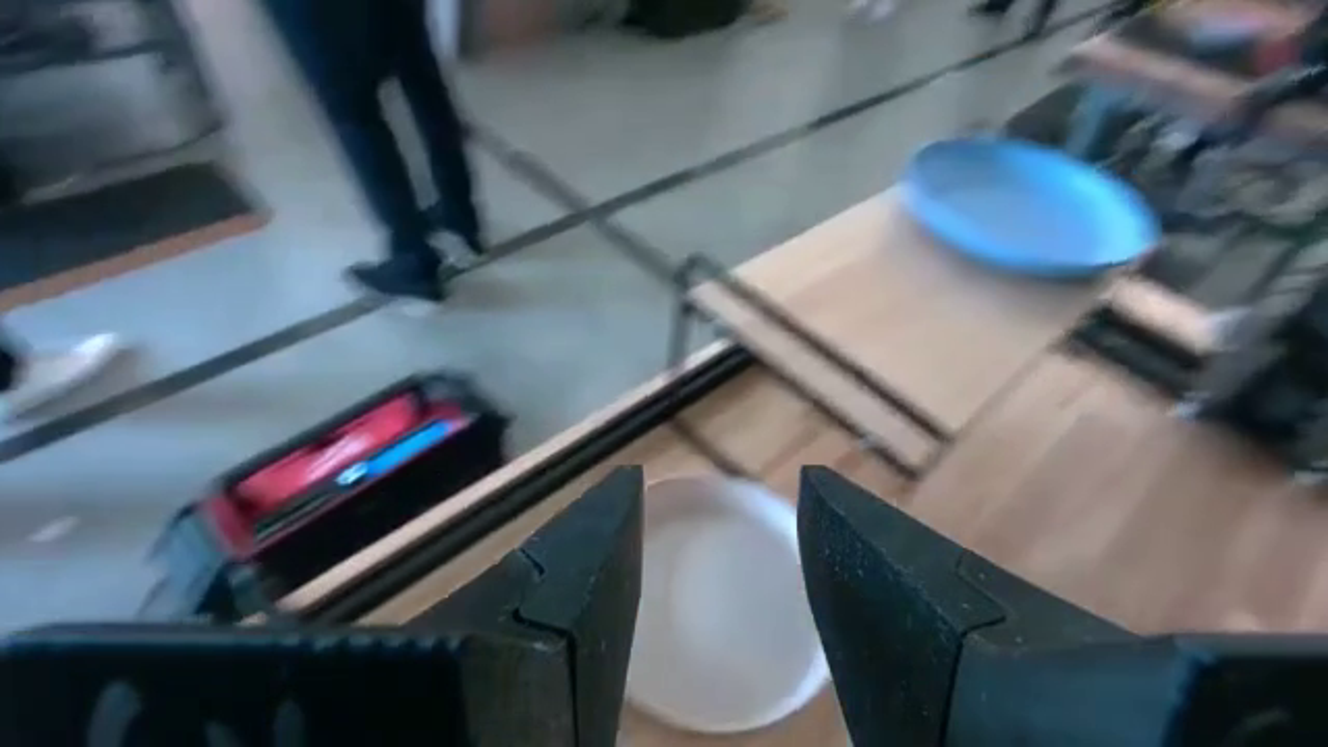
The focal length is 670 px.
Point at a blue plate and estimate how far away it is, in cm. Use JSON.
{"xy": [1032, 204], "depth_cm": 61.2}
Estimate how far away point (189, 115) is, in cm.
260.8
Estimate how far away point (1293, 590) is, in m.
0.520
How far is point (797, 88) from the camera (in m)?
3.391
